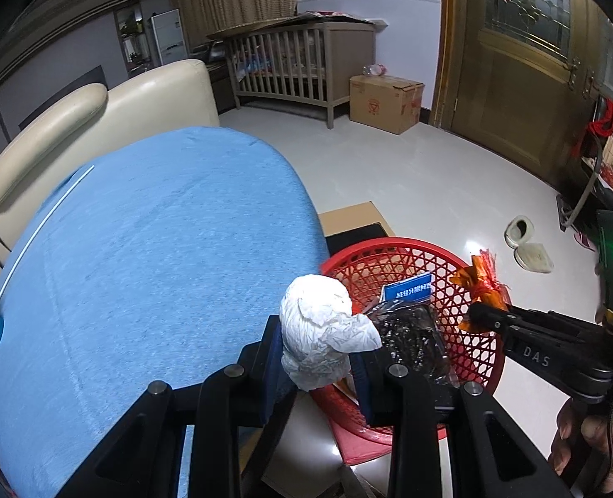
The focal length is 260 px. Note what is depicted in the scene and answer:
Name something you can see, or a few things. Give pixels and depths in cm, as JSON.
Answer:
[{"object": "white wad", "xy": [317, 330], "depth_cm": 9.7}]

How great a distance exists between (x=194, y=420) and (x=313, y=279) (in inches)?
3.19

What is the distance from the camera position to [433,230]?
105.8 centimetres

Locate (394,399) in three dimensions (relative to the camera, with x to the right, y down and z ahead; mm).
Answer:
(28, 47, 67)

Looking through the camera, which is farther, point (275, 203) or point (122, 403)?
point (275, 203)

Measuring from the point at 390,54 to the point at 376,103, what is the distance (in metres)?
0.592

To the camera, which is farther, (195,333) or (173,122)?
(173,122)

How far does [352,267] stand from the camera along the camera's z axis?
31.3 cm

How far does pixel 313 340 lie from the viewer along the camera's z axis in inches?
3.79

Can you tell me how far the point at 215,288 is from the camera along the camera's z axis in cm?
22.6

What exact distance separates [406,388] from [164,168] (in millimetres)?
486

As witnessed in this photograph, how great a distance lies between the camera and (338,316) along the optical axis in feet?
0.325

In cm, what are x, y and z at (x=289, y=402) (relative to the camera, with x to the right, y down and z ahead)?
(-1.3, 11.1, 16.0)

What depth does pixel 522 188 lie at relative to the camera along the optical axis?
124.2cm

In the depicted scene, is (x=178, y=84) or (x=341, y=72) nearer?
(x=178, y=84)

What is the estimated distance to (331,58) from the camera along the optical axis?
4.488 feet

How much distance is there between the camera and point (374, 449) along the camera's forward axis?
25.2 cm

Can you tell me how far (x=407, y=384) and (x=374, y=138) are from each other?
6.052 feet
